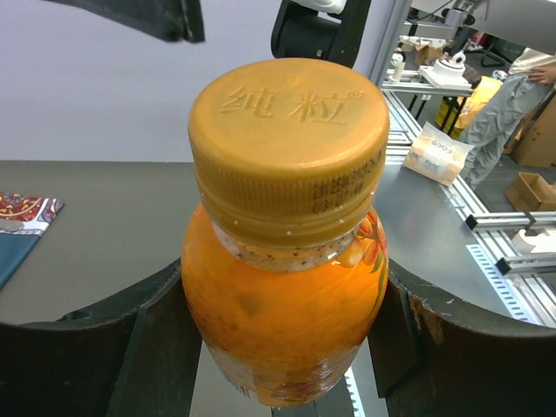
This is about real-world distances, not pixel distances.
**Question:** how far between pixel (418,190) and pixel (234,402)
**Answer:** 0.651 meters

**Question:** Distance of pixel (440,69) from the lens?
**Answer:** 1.308 meters

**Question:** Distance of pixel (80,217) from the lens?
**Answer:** 0.648 meters

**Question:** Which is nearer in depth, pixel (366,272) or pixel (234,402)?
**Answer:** pixel (366,272)

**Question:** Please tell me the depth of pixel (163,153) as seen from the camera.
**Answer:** 0.813 meters

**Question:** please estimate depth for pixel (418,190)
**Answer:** 0.858 meters

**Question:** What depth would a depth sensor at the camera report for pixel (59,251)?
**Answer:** 0.588 meters

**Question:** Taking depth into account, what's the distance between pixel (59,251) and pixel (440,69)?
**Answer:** 1.382 meters

